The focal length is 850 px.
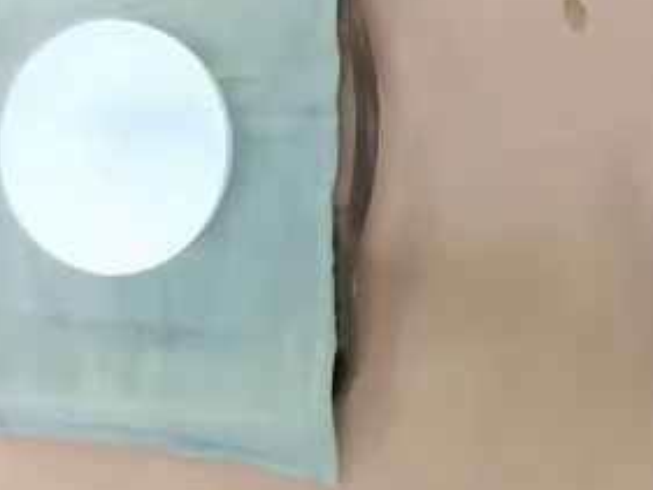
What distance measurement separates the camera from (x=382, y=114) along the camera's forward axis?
1.327ft

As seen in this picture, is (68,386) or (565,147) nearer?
(565,147)

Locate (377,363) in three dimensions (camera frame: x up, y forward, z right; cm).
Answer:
(-6.0, 42.7, 2.6)

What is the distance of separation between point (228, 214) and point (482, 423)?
165 mm

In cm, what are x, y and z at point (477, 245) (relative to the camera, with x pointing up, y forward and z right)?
(0.0, 40.1, 7.2)

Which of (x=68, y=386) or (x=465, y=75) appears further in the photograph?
(x=68, y=386)

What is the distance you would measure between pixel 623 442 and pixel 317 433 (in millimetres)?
156

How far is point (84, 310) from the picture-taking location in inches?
18.12

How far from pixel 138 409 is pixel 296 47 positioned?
0.212 m

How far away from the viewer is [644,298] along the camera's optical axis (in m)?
0.382

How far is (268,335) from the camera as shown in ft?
1.414

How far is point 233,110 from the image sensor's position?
1.332 ft

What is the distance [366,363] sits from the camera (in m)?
0.428

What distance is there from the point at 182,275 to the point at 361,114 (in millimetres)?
124

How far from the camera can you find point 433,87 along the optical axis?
395 millimetres

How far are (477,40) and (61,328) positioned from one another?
0.275m

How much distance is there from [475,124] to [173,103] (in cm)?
14.4

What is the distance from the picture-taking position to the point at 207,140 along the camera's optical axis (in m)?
0.396

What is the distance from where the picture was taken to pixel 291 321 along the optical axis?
1.391ft

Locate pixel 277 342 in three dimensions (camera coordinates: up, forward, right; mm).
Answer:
(-49, 430, -25)
